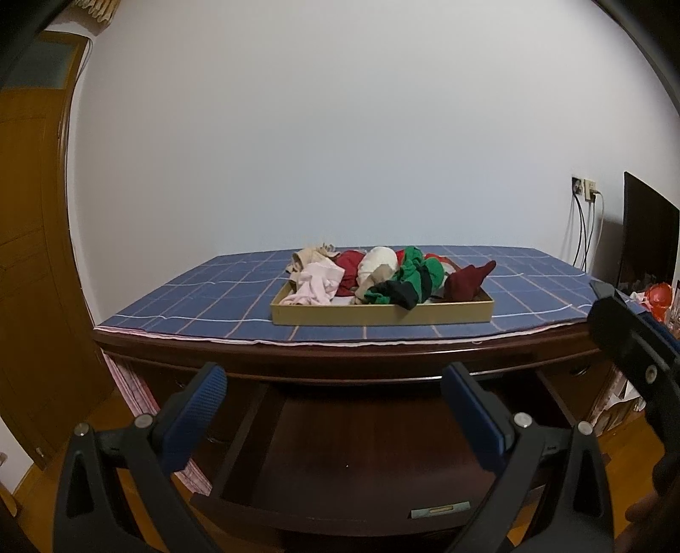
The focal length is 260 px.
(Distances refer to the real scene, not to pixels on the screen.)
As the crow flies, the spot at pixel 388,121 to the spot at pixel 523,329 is twenty-six inches.
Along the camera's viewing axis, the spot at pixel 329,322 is twelve inches out.
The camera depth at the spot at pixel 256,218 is thirty-one inches.
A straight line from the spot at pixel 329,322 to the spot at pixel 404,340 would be four inches long.
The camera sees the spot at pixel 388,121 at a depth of twenty-five inches.
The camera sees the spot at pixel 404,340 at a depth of eleven inches.
